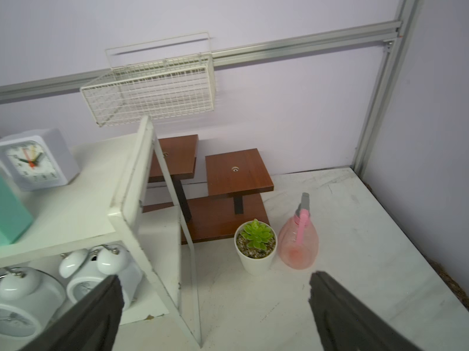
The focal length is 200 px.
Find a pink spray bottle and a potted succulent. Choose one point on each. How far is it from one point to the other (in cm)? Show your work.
Pink spray bottle: pixel (298, 239), depth ~ 37.2 cm
Potted succulent: pixel (256, 238), depth ~ 40.8 cm
Difference across the image ~ 7.4 cm
Depth difference = 40.8 - 37.2 = 3.6 cm
Distance = sqrt(difference across the image**2 + depth difference**2) = sqrt(7.4**2 + 3.6**2) = 8.2 cm
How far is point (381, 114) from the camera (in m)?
0.551
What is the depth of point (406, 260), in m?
0.436
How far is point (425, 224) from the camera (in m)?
0.467
